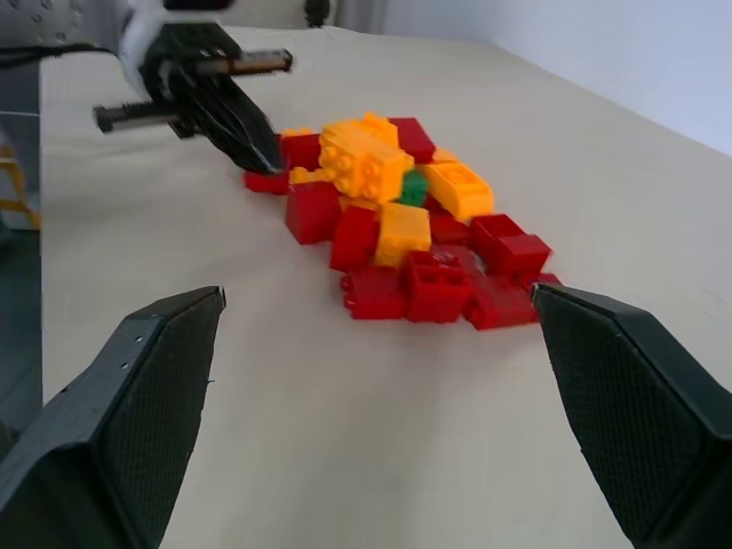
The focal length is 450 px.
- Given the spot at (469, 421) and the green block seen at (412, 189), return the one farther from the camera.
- the green block seen at (412, 189)
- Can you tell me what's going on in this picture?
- A heap of red, yellow and green toy bricks sits on a pale tabletop between two dark gripper fingers, with another robot gripper reaching in from the upper left.
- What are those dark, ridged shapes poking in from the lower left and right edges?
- They are the fingers of the gripper that the camera is mounted on.
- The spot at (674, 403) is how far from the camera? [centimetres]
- about 6.1 cm
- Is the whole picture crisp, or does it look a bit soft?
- It looks a bit soft, with slight blur over much of the scene.
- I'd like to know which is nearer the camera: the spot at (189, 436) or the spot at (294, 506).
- the spot at (189, 436)
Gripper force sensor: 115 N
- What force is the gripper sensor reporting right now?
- 115 N
